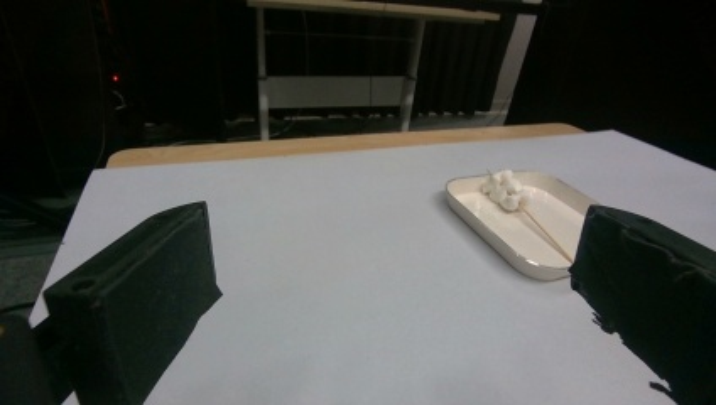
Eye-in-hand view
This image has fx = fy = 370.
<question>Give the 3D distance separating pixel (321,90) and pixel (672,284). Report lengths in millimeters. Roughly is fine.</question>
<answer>1914 mm</answer>
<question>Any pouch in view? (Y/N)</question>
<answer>N</answer>
